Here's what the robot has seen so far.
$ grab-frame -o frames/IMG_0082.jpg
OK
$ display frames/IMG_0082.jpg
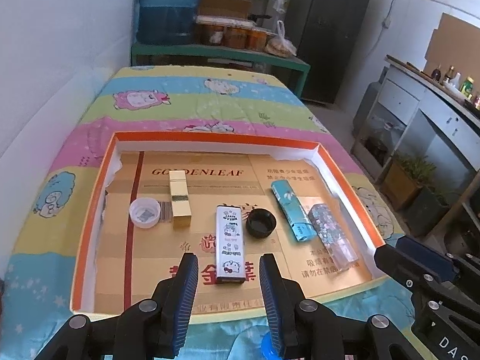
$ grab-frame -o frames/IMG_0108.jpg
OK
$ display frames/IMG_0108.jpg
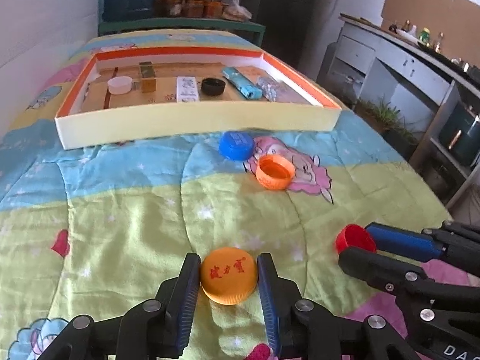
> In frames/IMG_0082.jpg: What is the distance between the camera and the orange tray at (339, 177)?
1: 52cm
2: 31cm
2
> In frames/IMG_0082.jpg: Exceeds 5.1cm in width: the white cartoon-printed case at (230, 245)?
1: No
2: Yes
1
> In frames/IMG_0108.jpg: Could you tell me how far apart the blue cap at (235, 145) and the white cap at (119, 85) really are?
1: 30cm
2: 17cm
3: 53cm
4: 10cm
2
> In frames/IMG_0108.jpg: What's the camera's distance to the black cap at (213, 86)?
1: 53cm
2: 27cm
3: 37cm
2
